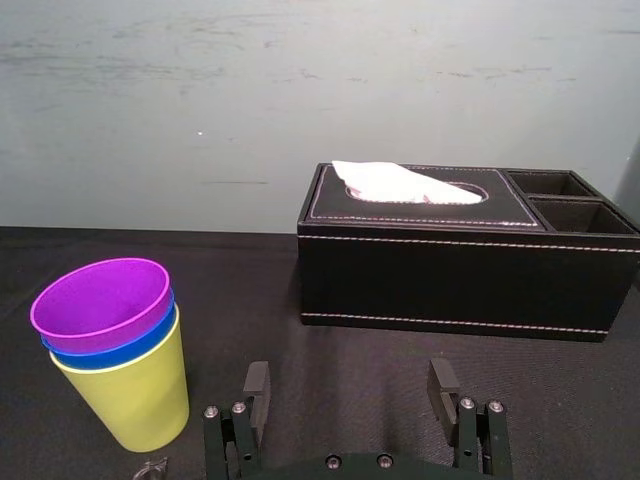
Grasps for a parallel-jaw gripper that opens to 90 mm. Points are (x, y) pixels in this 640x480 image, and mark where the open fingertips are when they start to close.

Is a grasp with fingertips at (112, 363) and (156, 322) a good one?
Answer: No

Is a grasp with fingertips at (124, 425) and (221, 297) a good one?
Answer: No

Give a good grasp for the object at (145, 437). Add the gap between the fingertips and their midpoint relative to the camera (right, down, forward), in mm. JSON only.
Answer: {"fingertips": [[27, 371], [195, 304]], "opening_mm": 85, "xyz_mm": [-110, 48, 212]}

